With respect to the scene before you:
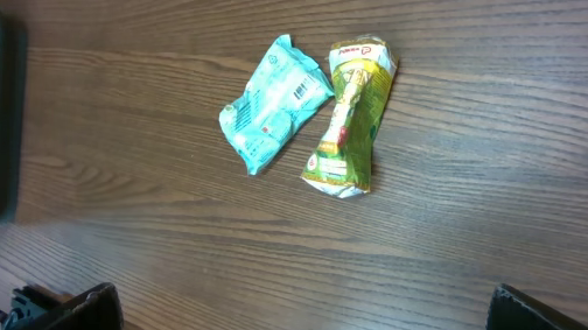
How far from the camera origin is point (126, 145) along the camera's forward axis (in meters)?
0.50

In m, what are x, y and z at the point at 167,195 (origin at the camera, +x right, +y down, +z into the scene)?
(-0.155, 0.037, 0.467)

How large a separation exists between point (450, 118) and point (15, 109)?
640 mm

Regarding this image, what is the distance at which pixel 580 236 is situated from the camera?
11.10 inches

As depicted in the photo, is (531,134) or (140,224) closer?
(531,134)

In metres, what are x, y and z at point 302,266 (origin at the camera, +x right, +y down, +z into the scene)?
(0.009, 0.103, 0.385)

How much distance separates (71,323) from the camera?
0.08 meters

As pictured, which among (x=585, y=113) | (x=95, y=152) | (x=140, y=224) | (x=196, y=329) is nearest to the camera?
(x=585, y=113)

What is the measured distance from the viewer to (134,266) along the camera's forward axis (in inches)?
19.25

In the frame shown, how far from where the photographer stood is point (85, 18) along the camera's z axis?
0.55 m

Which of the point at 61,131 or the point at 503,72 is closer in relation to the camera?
the point at 503,72

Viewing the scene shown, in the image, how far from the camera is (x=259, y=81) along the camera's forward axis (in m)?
0.38

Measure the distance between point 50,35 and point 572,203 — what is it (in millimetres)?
695

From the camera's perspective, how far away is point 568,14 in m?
0.29

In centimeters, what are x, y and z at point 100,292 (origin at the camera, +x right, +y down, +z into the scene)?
(-4.5, 2.9, 8.8)

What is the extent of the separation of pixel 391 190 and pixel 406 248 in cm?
5.4

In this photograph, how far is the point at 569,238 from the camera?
11.22 inches

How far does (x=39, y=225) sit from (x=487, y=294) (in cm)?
61.3

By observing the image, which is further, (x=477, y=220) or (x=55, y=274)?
(x=55, y=274)

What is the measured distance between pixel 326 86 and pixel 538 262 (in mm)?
233

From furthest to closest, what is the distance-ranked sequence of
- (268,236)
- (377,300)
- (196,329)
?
(196,329) → (268,236) → (377,300)

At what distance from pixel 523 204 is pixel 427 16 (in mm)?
182

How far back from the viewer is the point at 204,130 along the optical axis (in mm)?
445
